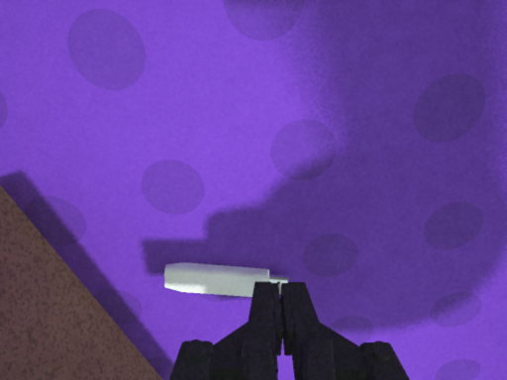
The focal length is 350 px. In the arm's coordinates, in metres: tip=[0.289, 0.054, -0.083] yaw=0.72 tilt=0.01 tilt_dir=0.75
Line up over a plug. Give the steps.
Plug: pixel (218, 278)
Going straight down, the gripper lands at: (276, 263)
Offset right in the picture ≈ -0.020 m
Offset up in the picture ≈ -0.003 m
Picture right, in the arm's axes = (cos(yaw), sin(yaw)) = (cos(0.72), sin(0.72)) = (0.752, 0.659)
Picture up, in the arm's axes = (-sin(yaw), cos(yaw)) = (-0.659, 0.752)
Move = offset right × picture right + offset up × picture up = -0.020 × (0.752, 0.659) + (-0.003) × (-0.659, 0.752) = (-0.013, -0.015) m
New position = tip + move = (0.289, 0.054) + (-0.013, -0.015) = (0.276, 0.039) m
Distance to move = √((-0.013)² + (-0.015)²) = 0.01985 m
Lined up to begin with (within 0.02 m)? 0.01985 < 0.02, so yes
